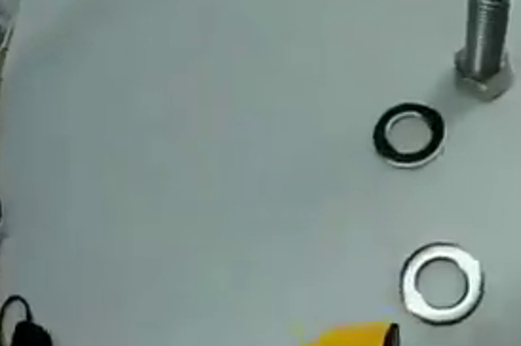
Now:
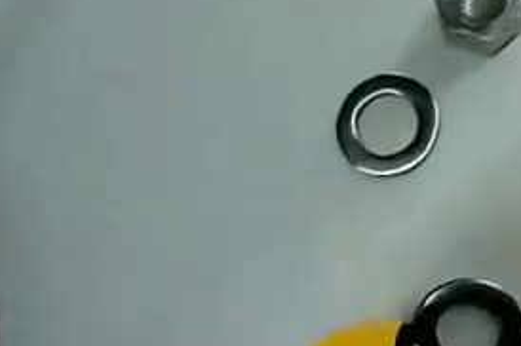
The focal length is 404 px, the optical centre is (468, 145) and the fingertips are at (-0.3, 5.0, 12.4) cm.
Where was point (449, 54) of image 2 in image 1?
[459, 96]
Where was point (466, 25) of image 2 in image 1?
[474, 78]
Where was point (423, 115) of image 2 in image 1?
[435, 131]
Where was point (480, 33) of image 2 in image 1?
[482, 84]
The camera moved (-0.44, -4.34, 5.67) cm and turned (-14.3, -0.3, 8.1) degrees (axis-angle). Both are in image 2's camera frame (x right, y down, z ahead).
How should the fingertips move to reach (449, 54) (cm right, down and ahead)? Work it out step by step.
Match in image 1: (459, 96)
Lens distortion: small
With the camera's turn undone = (459, 96) rotated by (14.3, 0.3, -8.1) degrees = (446, -10)
Shift in y = -10 - 54 = -64 px
Pixels from centre = -10 - 145 = -155 px
Depth = (focal length × move down - pixels from centre × move ahead) / shift = (404 × (-4.34) - (-155) × 5.67) / (-64) = (-1753.36 - (-878.85)) / (-64) = -874.51 / (-64) = 13.7 cm
Right of the camera = (x - centre x) × depth / focal length = (449 - 468) × 13.7 / 404 = -0.6 cm
Down from the camera = (y - centre y) × depth / focal length = (54 - 145) × 13.7 / 404 = -3.1 cm
From the fingertips = (right, down, depth) - fingertips = (-0.6, -3.1, 13.7) - (-0.3, 5.0, 12.4) = (-0.3, -8.1, 1.3) cm
If I closed now, would that point be between the fingertips? no
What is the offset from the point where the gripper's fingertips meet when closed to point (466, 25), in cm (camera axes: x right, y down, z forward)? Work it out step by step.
Match in image 1: (474, 78)
Lens distortion: small
With the camera's turn undone = (474, 78) rotated by (14.3, 0.3, -8.1) degrees = (459, -32)
Shift in y = -32 - 25 = -57 px
Pixels from centre = -32 - 145 = -177 px
Depth = (focal length × move down - pixels from centre × move ahead) / shift = (404 × (-4.34) - (-177) × 5.67) / (-57) = (-1753.36 - (-1003.59)) / (-57) = -749.77 / (-57) = 13.2 cm
Right of the camera = (x - centre x) × depth / focal length = (466 - 468) × 13.2 / 404 = -0.1 cm
Down from the camera = (y - centre y) × depth / focal length = (25 - 145) × 13.2 / 404 = -3.9 cm
From the fingertips = (right, down, depth) - fingertips = (-0.1, -3.9, 13.2) - (-0.3, 5.0, 12.4) = (0.2, -8.9, 0.8) cm
If I closed now, would that point be between the fingertips? no
